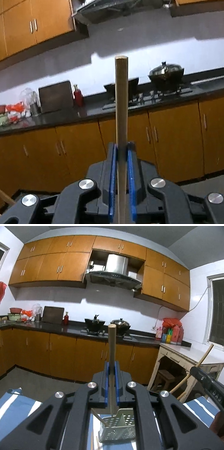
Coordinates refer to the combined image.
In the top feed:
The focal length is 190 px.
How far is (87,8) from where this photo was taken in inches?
53.91

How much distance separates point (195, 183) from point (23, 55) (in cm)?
215.0

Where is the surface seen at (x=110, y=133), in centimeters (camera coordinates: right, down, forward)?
(-1.4, 16.1, 142.1)

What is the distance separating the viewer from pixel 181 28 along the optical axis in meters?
1.652

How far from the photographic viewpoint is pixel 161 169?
4.673 feet

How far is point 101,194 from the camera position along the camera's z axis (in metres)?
0.076

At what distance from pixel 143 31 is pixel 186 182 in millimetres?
1504

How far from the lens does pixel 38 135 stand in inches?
61.40

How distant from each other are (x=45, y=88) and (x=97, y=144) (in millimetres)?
1024

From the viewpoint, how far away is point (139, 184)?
3.18 inches

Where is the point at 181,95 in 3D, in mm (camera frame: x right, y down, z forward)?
(508, -115, 1287)

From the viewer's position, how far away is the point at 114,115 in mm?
1382

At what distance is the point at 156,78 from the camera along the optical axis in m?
1.506

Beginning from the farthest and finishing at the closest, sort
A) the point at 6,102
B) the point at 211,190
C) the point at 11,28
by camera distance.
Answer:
1. the point at 6,102
2. the point at 11,28
3. the point at 211,190

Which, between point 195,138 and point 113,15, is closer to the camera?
point 195,138

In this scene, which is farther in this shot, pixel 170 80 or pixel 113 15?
pixel 113 15

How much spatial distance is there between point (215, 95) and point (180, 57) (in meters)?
0.676

